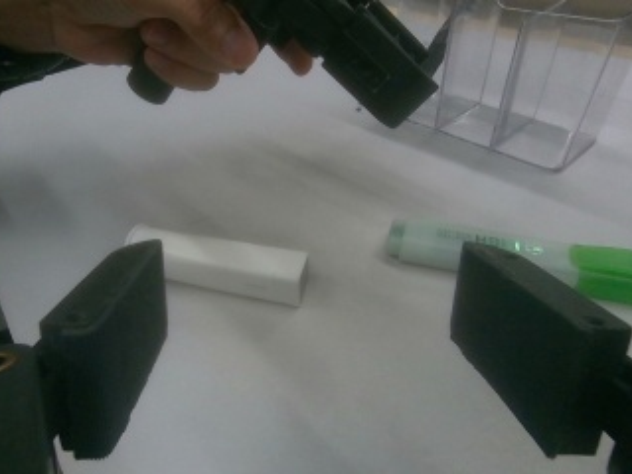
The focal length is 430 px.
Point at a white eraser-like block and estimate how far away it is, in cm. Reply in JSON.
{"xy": [243, 269], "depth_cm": 19.7}
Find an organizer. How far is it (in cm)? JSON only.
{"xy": [540, 54], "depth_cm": 23.2}
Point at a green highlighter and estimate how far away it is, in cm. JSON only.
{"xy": [629, 277], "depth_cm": 17.9}
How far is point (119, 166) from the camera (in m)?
0.32
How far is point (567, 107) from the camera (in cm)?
23.6
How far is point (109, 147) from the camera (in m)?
0.34
